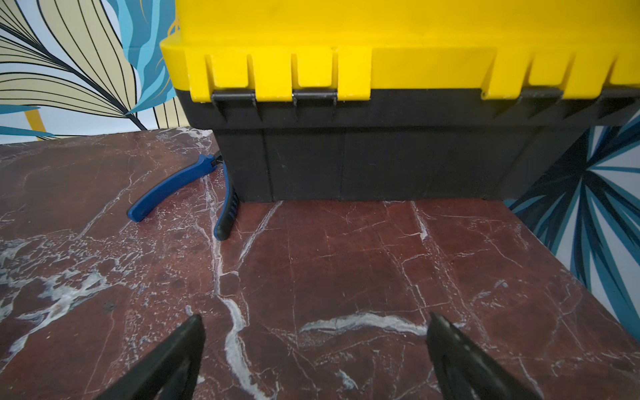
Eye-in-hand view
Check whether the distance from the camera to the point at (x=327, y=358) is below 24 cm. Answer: yes
